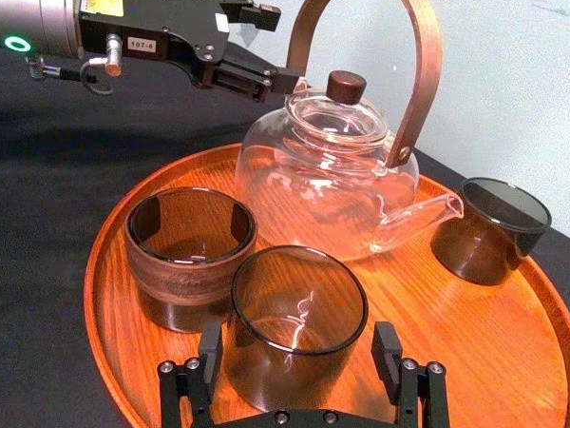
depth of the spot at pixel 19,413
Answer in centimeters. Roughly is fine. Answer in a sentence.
Seen from the camera, the spot at pixel 19,413 lies at a depth of 17 cm.

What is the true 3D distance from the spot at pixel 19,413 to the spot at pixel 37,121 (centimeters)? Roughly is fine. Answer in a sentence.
Taking depth into account, the spot at pixel 19,413 and the spot at pixel 37,121 are 33 cm apart.

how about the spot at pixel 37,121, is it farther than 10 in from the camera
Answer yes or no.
Yes

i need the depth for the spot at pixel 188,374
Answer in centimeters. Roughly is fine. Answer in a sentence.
The distance from the camera to the spot at pixel 188,374 is 15 cm.

